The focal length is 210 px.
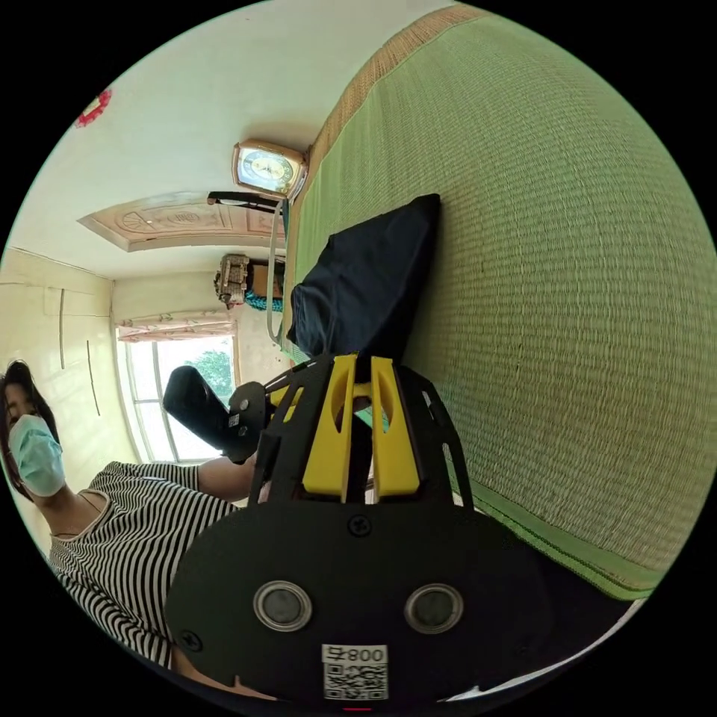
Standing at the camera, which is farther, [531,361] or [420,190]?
[420,190]

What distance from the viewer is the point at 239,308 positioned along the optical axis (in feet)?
9.301

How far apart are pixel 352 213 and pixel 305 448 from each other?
1.419 ft

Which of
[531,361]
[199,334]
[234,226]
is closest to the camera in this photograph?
[531,361]

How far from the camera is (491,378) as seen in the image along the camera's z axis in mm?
153

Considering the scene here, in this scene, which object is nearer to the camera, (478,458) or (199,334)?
(478,458)

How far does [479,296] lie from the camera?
15.7 cm

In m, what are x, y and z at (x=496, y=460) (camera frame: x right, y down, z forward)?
(0.113, 0.080, 0.145)

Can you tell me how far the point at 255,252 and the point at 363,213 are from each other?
7.752 ft

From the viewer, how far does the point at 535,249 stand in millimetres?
107

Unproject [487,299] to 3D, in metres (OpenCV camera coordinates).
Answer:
(0.104, -0.055, 0.151)

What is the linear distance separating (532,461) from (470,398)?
7.6cm

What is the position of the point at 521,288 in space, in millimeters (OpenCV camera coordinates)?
(119, -57, 123)

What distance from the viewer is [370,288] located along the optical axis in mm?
279

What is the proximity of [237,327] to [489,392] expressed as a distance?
3.454 m

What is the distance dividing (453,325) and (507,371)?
0.068m

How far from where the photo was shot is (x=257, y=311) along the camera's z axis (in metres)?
2.983

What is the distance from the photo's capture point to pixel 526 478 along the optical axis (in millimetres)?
118

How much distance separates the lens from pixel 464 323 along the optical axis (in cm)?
17.4

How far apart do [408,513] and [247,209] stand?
6.679ft

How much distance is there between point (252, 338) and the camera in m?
3.043

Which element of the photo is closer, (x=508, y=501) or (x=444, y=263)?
(x=508, y=501)

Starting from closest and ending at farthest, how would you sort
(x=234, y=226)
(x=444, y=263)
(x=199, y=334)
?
(x=444, y=263)
(x=234, y=226)
(x=199, y=334)
